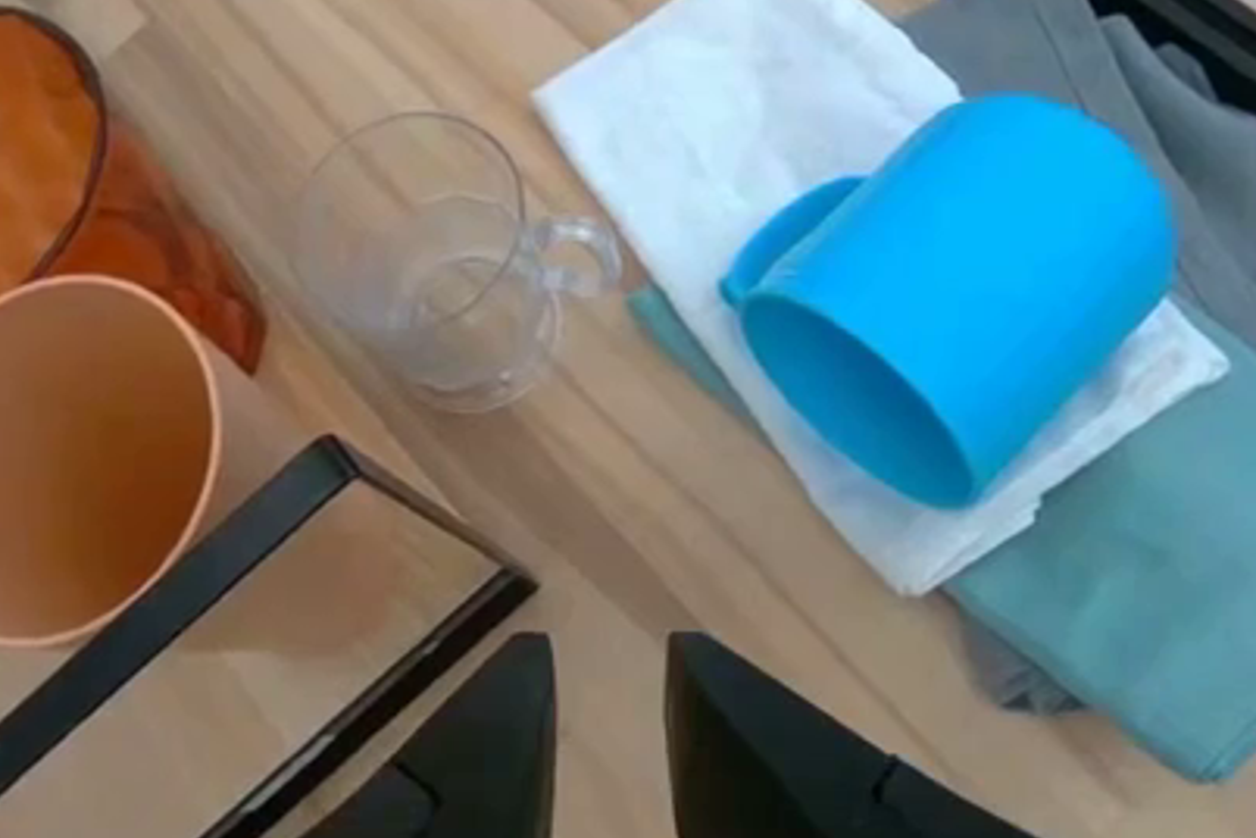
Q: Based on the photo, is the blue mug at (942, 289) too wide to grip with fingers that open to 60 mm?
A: Yes
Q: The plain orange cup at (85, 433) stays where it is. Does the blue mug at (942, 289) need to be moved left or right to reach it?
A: Left
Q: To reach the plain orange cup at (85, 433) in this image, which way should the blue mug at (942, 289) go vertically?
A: Down
